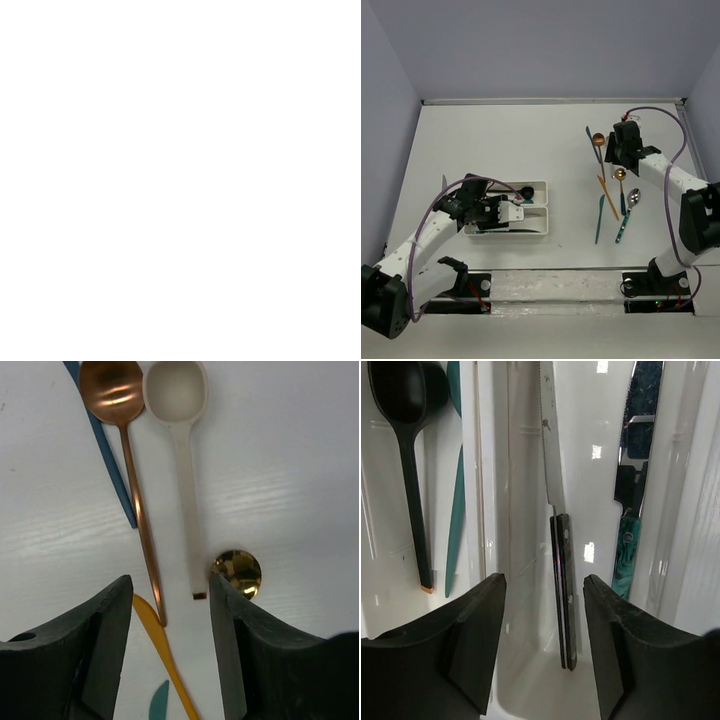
**How far off is the point at (364,537) from whoever took this picture (metres)?**
0.190 meters.

**depth of the teal knife at (455,503)
Give it in metres.**
0.209 meters.

**How far would I have to move to get from the black-handled knife at (561,593) to the point at (519,682) in a straight line (metres)?**
0.072 meters.

**Distance of the point at (558,446) from camera < 0.09 meters?**
No.

